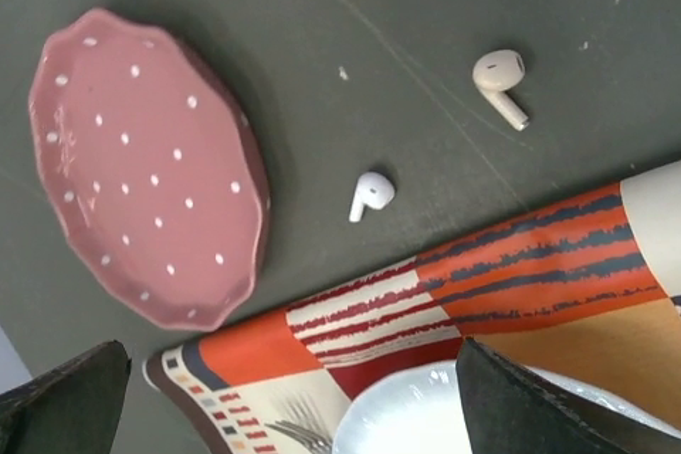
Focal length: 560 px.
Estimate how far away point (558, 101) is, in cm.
21.0
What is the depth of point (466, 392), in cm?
14.0
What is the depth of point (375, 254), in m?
0.287
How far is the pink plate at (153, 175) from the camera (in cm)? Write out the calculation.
Actual span ≈ 18.9 cm
Opposite edges: (82, 16), (221, 322)
Apparent span = √((221 - 82)² + (322 - 16)²) = 336 px
Distance from the camera = focal length × actual span / apparent span = 560 × 18.9 / 336 = 31.5 cm
